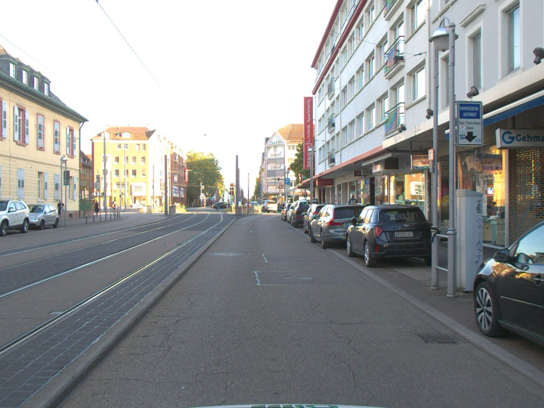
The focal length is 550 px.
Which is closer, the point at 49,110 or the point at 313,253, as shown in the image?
the point at 313,253

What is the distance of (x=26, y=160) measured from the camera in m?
39.0

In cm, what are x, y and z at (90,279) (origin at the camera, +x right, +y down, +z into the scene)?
(-341, 136, 1028)

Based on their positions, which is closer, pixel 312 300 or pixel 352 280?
pixel 312 300

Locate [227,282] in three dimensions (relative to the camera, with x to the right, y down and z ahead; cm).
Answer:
(-87, 145, 1070)

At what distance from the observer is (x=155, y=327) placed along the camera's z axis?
684cm

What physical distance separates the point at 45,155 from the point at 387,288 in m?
38.3

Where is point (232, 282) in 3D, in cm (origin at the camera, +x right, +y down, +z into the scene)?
(-78, 146, 1069)

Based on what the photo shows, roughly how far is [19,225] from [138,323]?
24.3 m

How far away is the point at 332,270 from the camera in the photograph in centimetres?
1268

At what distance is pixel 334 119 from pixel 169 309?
40996mm

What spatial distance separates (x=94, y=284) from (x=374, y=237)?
649 centimetres

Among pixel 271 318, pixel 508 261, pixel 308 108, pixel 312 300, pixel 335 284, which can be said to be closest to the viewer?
pixel 508 261

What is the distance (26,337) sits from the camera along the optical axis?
600 cm

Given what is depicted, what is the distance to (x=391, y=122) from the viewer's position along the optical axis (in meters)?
27.3

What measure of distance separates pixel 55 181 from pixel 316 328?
4230 centimetres

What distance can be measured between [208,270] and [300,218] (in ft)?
69.2

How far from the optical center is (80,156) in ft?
168

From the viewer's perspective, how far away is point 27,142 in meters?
39.2

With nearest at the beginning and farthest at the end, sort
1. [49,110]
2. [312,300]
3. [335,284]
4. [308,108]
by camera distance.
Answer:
[312,300] → [335,284] → [49,110] → [308,108]

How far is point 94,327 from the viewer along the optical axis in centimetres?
639

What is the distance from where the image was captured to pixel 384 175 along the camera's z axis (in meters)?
28.7

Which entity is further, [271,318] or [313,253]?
[313,253]
